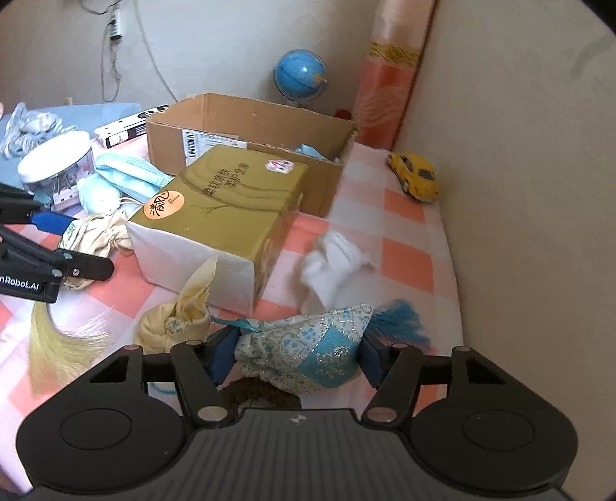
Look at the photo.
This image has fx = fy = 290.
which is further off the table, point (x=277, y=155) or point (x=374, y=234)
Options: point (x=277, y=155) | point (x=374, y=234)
point (x=277, y=155)
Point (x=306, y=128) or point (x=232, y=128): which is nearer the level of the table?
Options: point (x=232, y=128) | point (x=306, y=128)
point (x=232, y=128)
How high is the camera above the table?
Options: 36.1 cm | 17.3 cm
17.3 cm
